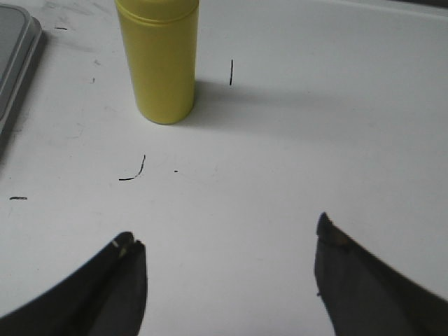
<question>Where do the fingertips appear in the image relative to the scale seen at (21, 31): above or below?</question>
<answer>below</answer>
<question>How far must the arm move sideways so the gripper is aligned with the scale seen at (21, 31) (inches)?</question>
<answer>8.4 inches to the left</answer>
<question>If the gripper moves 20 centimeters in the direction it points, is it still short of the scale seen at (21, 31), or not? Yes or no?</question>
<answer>yes</answer>
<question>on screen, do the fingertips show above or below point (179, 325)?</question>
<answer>above</answer>
